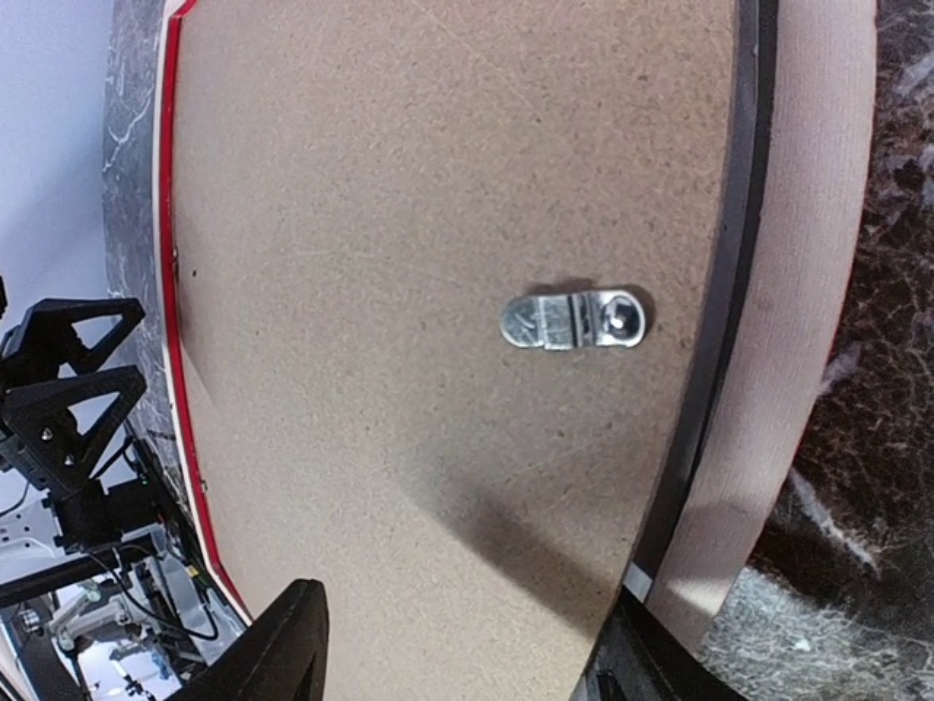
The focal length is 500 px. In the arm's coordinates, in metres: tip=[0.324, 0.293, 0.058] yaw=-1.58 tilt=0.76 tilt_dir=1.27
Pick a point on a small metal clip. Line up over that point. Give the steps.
Small metal clip: at (599, 317)
Going straight down, the gripper lands at: (522, 554)
Error right in the picture: about 0.014 m
Error up in the picture: about 0.057 m
Picture right, in the arm's axes = (cos(yaw), sin(yaw)) = (cos(-1.58), sin(-1.58)) = (-0.009, -1.000)
Picture up, in the arm's axes = (-sin(yaw), cos(yaw)) = (1.000, -0.009)
Move = error right * picture right + error up * picture up = 0.014 * (-0.009, -1.000) + 0.057 * (1.000, -0.009) = (0.057, -0.015) m
Goal = tip + move = (0.324, 0.293) + (0.057, -0.015) = (0.381, 0.278) m
Distance to move = sqrt(0.057^2 + (-0.015)^2) = 0.059 m
Already lined up (within 0.02 m)? 0.059 >= 0.02, so no
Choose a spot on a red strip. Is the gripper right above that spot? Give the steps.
Red strip: at (170, 295)
Going straight down, the gripper lands at: (522, 554)
Error right in the picture: about -0.267 m
Error up in the picture: about 0.041 m
Picture right, in the arm's axes = (cos(yaw), sin(yaw)) = (cos(-1.58), sin(-1.58)) = (-0.009, -1.000)
Picture up, in the arm's axes = (-sin(yaw), cos(yaw)) = (1.000, -0.009)
Move = error right * picture right + error up * picture up = -0.267 * (-0.009, -1.000) + 0.041 * (1.000, -0.009) = (0.043, 0.267) m
Goal = tip + move = (0.324, 0.293) + (0.043, 0.267) = (0.367, 0.560) m
Distance to move = sqrt(0.043^2 + 0.267^2) = 0.270 m
Lined up (within 0.02 m)? 0.270 >= 0.02, so no
